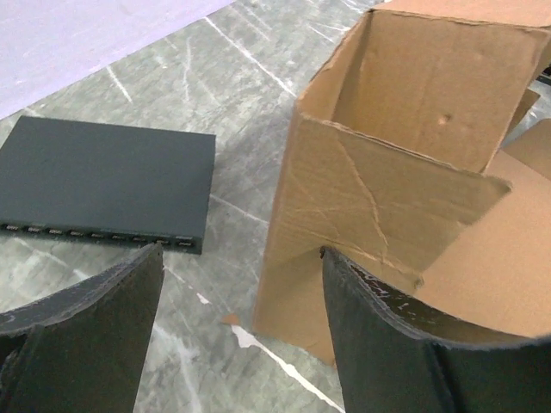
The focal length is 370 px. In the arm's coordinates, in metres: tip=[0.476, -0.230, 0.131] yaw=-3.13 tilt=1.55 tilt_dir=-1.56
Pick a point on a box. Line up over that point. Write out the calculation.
Box: pixel (414, 101)
Where the gripper would land: (233, 343)
Gap right in the picture ≈ 0.060 m
Gap up in the picture ≈ 0.039 m
Picture right, in the arm's axes = (cos(yaw), sin(yaw)) = (cos(-3.13), sin(-3.13)) = (-1.000, -0.012)
Picture up, in the arm's axes = (-sin(yaw), cos(yaw)) = (0.012, -1.000)
Move = gap right × picture right + gap up × picture up = 0.060 × (-1.000, -0.012) + 0.039 × (0.012, -1.000) = (-0.060, -0.040) m
New position = tip + move = (0.476, -0.230) + (-0.060, -0.040) = (0.416, -0.270) m
Length of the move = √((-0.060)² + (-0.040)²) = 0.072 m
Lined up to begin with (within 0.02 m)? 0.072 ≥ 0.02, so no
